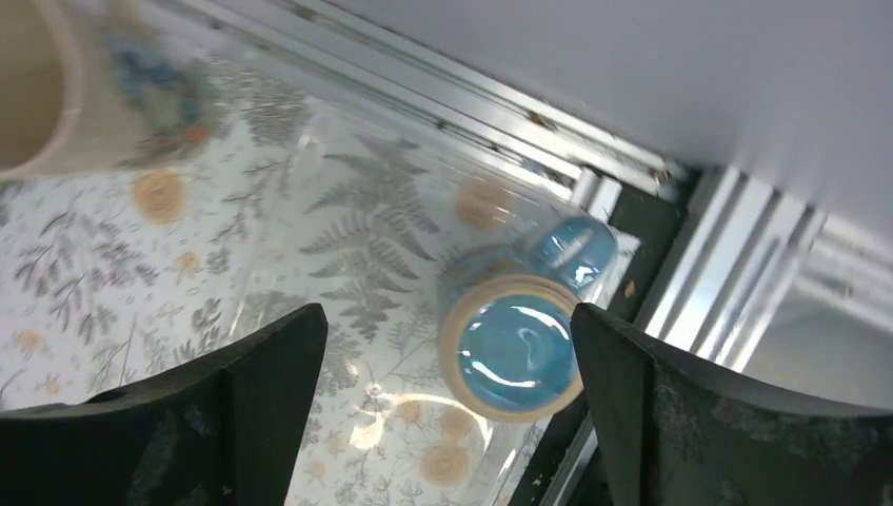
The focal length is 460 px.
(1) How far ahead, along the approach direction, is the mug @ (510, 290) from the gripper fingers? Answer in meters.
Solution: 0.053 m.
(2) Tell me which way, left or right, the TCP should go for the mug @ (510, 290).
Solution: Right.
